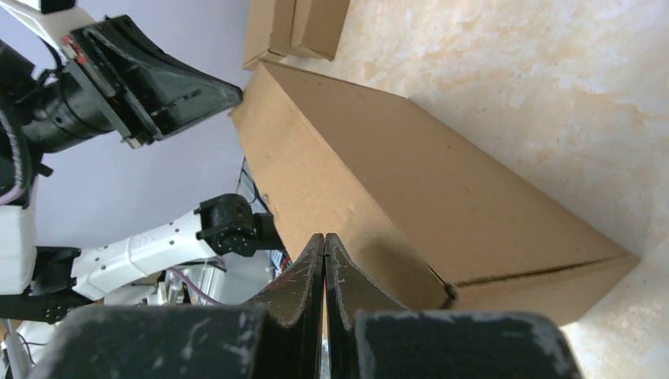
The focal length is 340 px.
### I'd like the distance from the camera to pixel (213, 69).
~28.1 inches

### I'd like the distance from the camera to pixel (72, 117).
~11.5 inches

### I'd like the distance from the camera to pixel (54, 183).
~25.4 inches

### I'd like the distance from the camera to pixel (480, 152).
~11.7 inches

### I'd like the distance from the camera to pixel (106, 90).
~10.7 inches

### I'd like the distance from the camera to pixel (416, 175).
~7.4 inches

